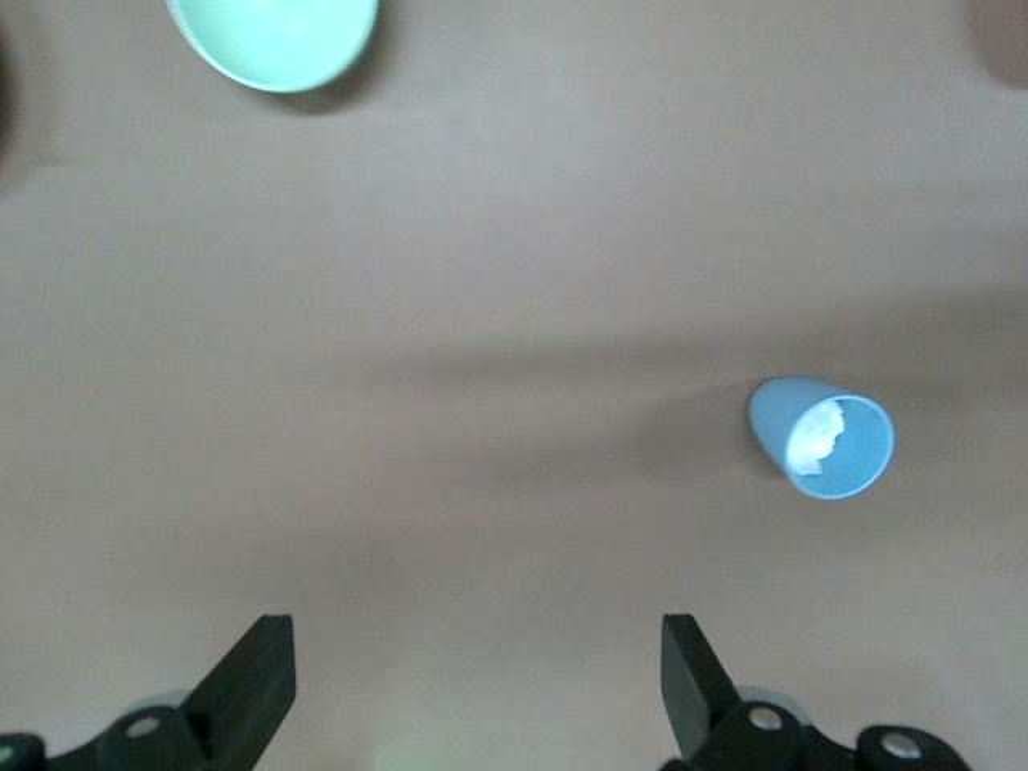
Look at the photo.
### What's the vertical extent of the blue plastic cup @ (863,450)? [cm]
8.4 centimeters

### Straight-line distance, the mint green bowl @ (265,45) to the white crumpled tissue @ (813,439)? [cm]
50.8 centimeters

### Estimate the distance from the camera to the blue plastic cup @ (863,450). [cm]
47.1 centimeters

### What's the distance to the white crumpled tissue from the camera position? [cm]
50.3 centimeters

